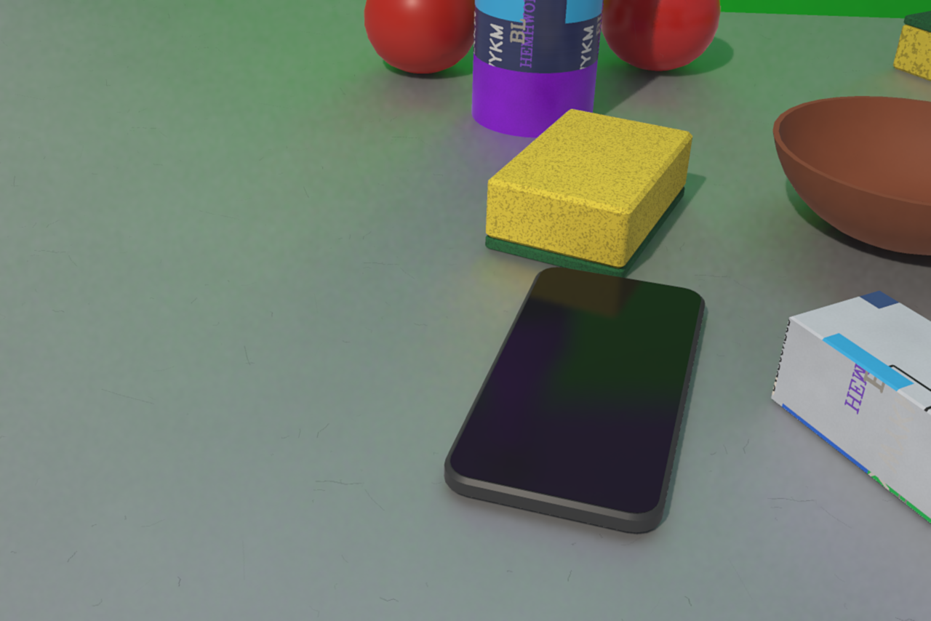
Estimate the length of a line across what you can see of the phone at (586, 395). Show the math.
True size: about 7.5 cm
Endpoints: (486, 375), (682, 415)
Size in the image = sqrt((682 - 486)^2 + (415 - 375)^2) = 200 px
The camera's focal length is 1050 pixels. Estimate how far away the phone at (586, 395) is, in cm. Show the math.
Depth = focal length * true size / size in the image = 1050 * 7.5 / 200 = 39.4 cm
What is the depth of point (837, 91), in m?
0.72
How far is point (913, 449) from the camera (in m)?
0.35
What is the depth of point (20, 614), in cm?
30.8
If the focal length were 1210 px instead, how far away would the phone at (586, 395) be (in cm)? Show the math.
Depth = focal length * true size / size in the image = 1210 * 7.5 / 200 = 45.4 cm
